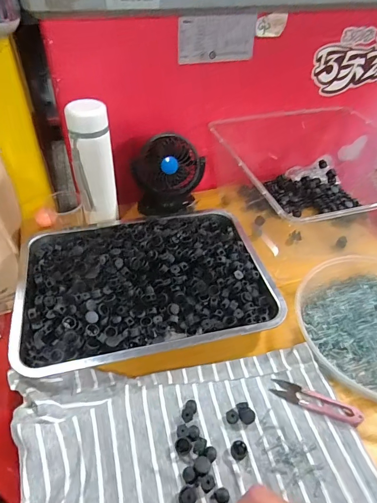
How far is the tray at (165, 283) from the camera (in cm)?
52.4
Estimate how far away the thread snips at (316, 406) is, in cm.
42.0
